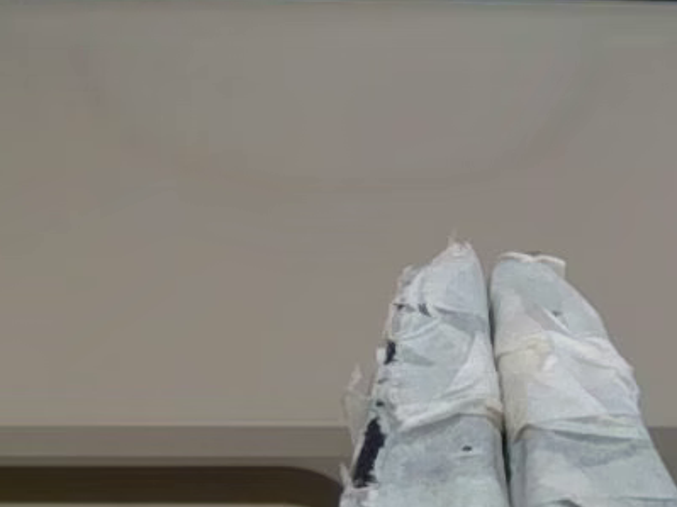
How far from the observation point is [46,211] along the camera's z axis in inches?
16.28

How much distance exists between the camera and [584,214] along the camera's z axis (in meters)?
0.411

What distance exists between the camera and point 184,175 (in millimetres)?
429

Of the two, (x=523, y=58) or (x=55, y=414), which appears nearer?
(x=55, y=414)

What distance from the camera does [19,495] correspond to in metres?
0.348

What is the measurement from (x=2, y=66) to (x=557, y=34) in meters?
0.247

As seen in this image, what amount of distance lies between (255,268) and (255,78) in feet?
0.408

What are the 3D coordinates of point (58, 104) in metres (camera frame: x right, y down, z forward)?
(-0.114, -0.060, 0.466)

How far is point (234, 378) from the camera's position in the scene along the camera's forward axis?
0.346 m

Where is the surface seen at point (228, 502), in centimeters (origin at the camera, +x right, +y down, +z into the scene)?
(-3.5, 8.0, 34.6)

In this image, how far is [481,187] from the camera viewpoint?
42.4 cm

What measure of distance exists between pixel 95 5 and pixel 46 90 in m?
0.073

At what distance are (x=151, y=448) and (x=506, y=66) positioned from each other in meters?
0.248

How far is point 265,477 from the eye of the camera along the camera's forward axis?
342 mm

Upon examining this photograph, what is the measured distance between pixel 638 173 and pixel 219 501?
208mm

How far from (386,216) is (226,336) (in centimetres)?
8.3

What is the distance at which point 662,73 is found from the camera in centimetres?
48.7

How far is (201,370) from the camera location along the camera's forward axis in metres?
0.349

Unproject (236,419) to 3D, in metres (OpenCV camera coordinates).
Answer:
(-0.030, 0.051, 0.332)
